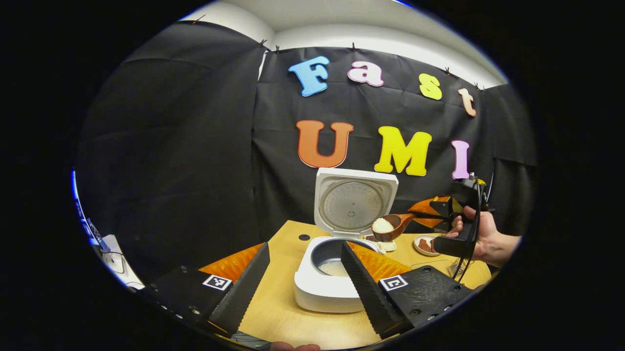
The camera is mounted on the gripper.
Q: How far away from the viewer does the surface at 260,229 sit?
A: 0.956 meters
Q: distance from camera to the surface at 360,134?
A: 0.797 meters
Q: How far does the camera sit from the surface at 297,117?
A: 0.831 meters
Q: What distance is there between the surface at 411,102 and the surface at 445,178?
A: 0.550 meters
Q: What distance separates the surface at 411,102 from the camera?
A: 0.672 meters
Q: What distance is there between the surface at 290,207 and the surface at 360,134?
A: 0.622 meters
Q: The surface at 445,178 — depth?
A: 0.680 meters
